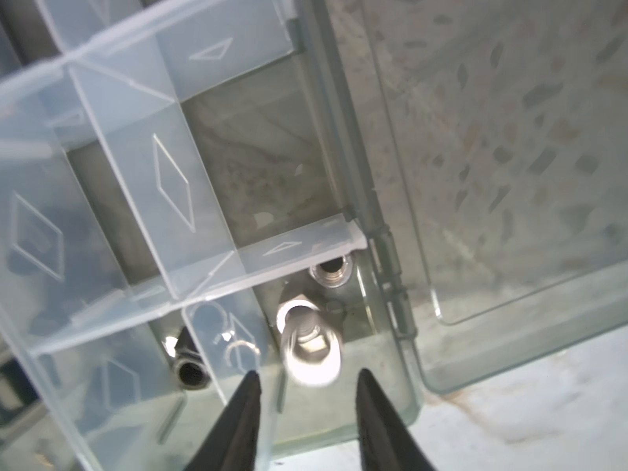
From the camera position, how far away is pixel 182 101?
12.2 centimetres

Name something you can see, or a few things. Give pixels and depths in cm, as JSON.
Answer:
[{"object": "lid", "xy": [548, 162], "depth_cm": 12.6}]

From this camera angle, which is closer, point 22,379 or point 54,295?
point 54,295

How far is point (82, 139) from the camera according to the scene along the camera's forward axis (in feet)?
0.398

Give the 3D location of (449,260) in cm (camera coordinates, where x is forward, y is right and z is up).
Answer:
(13.9, 7.0, -1.2)

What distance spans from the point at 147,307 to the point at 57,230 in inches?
2.46

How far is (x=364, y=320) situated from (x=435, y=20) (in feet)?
0.451

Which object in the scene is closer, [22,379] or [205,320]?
[205,320]

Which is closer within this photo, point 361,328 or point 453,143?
point 453,143

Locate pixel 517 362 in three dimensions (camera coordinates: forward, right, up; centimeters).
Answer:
(15.2, 11.5, -6.7)

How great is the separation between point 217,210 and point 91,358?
0.080 metres

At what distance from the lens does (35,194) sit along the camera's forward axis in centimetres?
11.0

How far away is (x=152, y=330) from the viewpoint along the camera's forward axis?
0.151 m

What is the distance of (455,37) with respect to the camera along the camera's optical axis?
116 mm

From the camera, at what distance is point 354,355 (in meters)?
0.154

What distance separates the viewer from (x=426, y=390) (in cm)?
15.9

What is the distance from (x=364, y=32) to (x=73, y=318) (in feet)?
0.557

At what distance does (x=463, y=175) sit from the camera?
12.9cm
